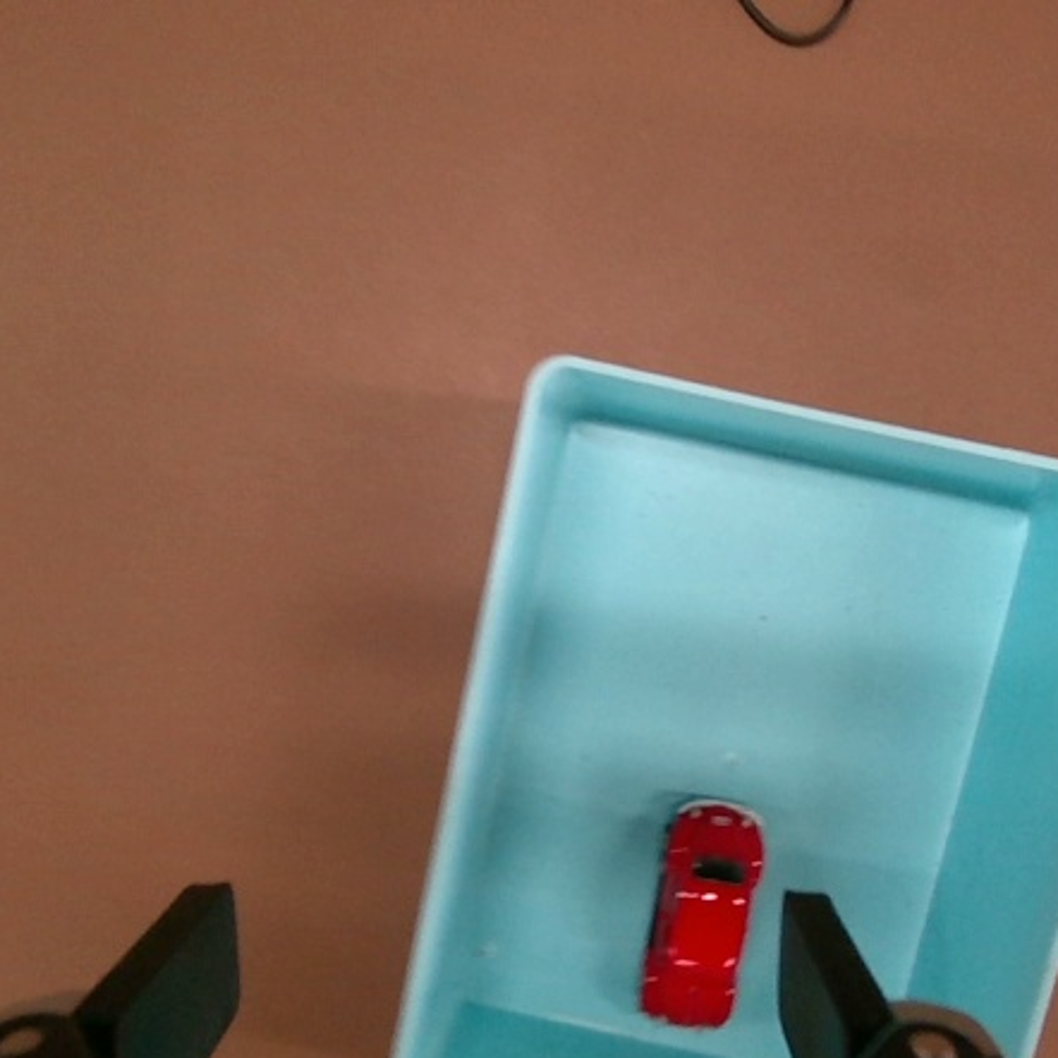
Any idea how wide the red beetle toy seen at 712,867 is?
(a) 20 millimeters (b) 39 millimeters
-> b
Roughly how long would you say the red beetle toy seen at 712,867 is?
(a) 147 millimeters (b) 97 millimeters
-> b
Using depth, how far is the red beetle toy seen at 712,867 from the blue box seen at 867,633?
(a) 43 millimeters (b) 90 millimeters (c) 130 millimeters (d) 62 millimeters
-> c
